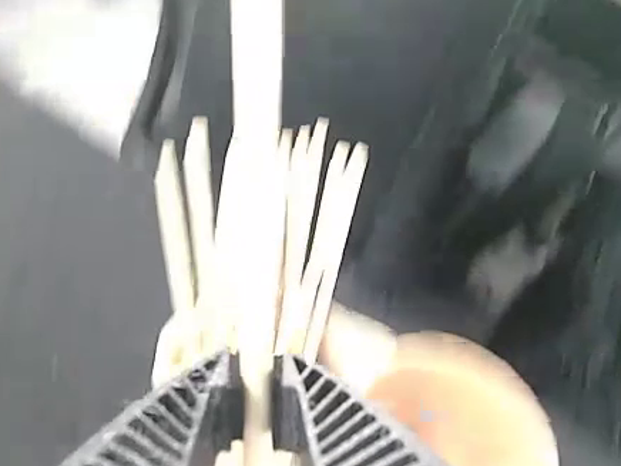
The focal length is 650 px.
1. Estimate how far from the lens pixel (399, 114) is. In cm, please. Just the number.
62.3
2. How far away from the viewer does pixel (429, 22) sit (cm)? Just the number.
57.0
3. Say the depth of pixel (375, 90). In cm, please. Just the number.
60.9
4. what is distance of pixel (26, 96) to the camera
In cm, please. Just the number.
52.2
